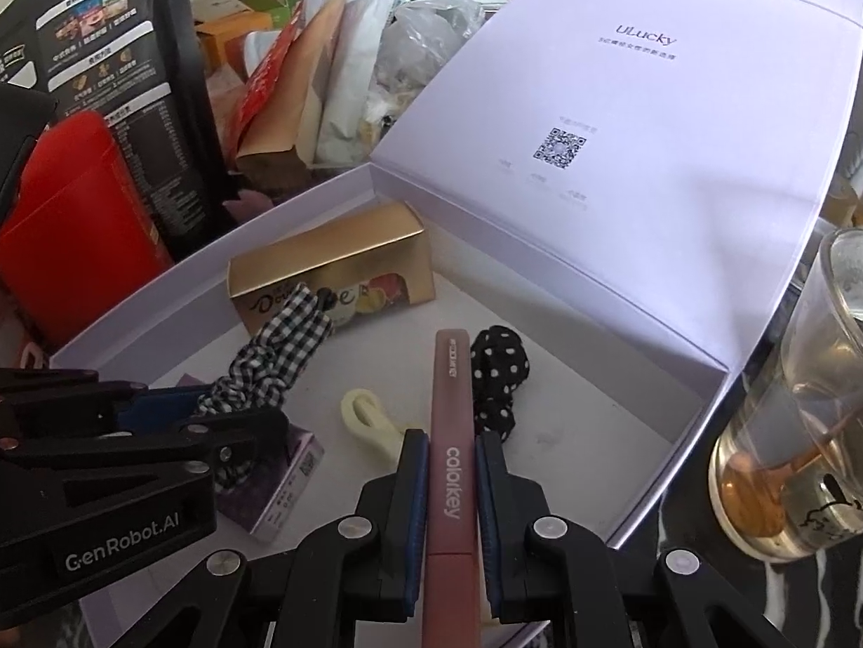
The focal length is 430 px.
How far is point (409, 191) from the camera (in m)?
0.223
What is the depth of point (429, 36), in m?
0.231
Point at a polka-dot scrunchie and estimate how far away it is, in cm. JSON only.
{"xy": [502, 364], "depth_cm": 17.5}
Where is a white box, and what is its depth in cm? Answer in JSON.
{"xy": [642, 266], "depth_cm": 14.5}
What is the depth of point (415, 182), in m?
0.218
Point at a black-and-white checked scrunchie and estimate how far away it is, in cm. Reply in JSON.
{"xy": [264, 371], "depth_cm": 16.2}
